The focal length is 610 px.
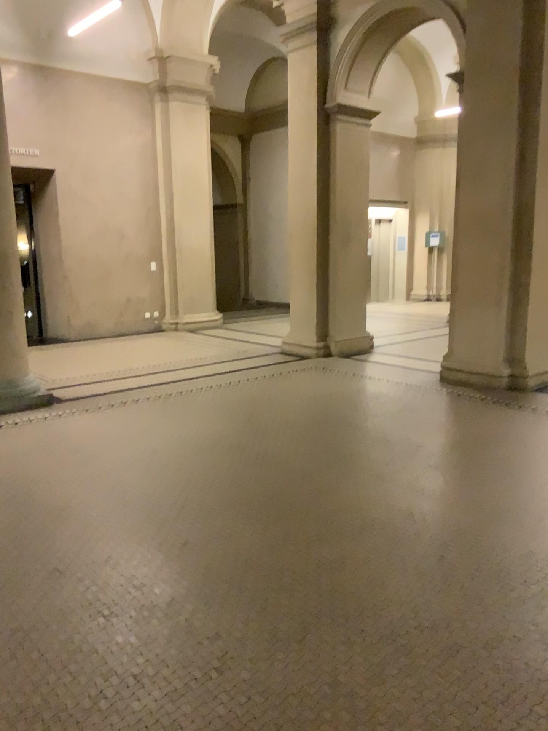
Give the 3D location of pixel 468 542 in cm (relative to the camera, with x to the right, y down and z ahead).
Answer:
(94, 89, 292)

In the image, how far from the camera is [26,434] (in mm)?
4633

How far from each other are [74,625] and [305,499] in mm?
1489

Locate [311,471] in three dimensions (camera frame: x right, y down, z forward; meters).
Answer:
(0.24, 0.73, 3.88)

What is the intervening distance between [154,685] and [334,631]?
0.68 metres

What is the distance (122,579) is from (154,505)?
2.54ft

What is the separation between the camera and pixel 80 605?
2.45 meters

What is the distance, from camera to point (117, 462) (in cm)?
405

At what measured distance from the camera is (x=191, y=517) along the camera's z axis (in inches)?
128

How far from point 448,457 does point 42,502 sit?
255 cm

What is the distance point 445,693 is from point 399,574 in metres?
0.70

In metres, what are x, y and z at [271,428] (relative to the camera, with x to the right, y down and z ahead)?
(-0.01, 0.55, 4.76)

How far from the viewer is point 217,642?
2.23m

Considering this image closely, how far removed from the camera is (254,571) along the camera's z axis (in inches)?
106

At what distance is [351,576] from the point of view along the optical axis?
8.66 ft

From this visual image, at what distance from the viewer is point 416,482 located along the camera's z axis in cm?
365

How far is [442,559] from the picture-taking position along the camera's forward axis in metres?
2.76
